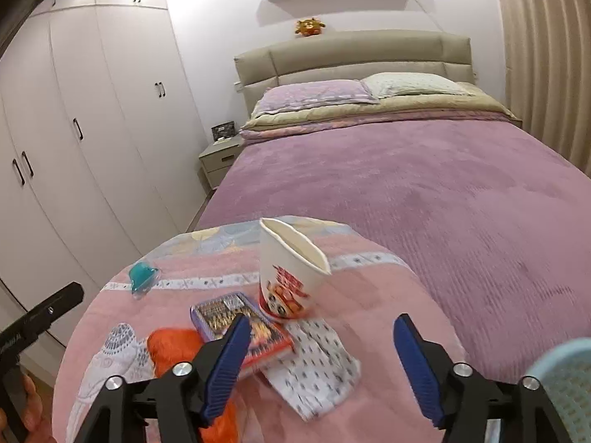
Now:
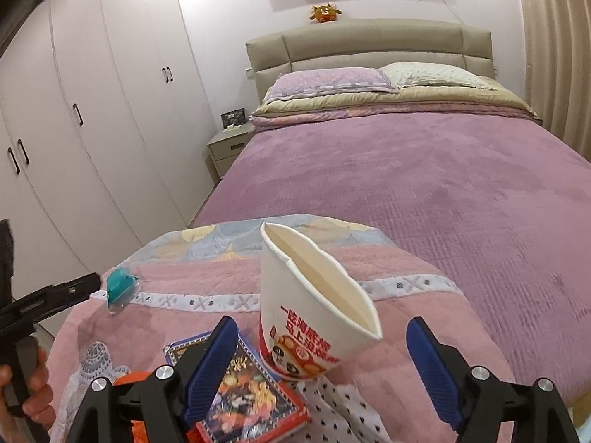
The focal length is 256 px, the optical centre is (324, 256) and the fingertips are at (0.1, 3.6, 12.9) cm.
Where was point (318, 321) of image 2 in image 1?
[295, 270]
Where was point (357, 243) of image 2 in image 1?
[328, 234]
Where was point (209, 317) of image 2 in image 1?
[220, 291]
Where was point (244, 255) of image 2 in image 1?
[245, 247]
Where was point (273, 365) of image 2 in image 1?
[269, 311]
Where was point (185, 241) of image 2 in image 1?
[194, 240]
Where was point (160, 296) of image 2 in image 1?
[179, 281]
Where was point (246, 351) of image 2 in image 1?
[250, 306]
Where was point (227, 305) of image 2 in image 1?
[233, 281]
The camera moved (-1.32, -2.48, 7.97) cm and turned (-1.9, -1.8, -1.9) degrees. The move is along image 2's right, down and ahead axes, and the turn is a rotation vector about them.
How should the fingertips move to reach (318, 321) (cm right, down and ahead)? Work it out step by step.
Match in image 1: (295, 270)
Lens distortion: small
Corrected for the turn = (295, 270) rotated by (1.9, 1.8, 1.9) degrees = (303, 261)
Parallax in y = 261 - 321 = -60 px
Pixels from centre = 261 - 256 = 5 px
Depth = (focal length * move down - pixels from centre * move ahead) / parallax = (256 * (-2.48) - 5 * 7.97) / (-60) = (-634.88 - 39.85) / (-60) = -674.73 / (-60) = 11.2 cm
Right of the camera = (x - centre x) * depth / focal length = (318 - 324) * 11.2 / 256 = -0.3 cm
Down from the camera = (y - centre y) * depth / focal length = (321 - 256) * 11.2 / 256 = 2.8 cm
From the fingertips = (right, down, depth) - fingertips = (-0.3, 2.8, 11.2) - (0.1, 3.6, 12.9) = (-0.4, -0.8, -1.7) cm
Would the fingertips close on that exact spot? maybe
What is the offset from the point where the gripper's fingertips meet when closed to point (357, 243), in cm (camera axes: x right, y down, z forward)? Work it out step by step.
Match in image 1: (328, 234)
Lens distortion: small
Corrected for the turn = (328, 234) rotated by (1.9, 1.8, 1.9) degrees = (337, 226)
Parallax in x = 337 - 357 = -20 px
Pixels from centre = 337 - 324 = 13 px
Depth = (focal length * move right - pixels from centre * move ahead) / parallax = (256 * (-1.32) - 13 * 7.97) / (-20) = (-337.92 - 103.61) / (-20) = -441.53 / (-20) = 22.1 cm
Right of the camera = (x - centre x) * depth / focal length = (357 - 324) * 22.1 / 256 = 2.8 cm
Down from the camera = (y - centre y) * depth / focal length = (243 - 256) * 22.1 / 256 = -1.1 cm
From the fingertips = (right, down, depth) - fingertips = (2.8, -1.1, 22.1) - (0.1, 3.6, 12.9) = (2.7, -4.7, 9.2) cm
Would the fingertips close on that exact spot? no
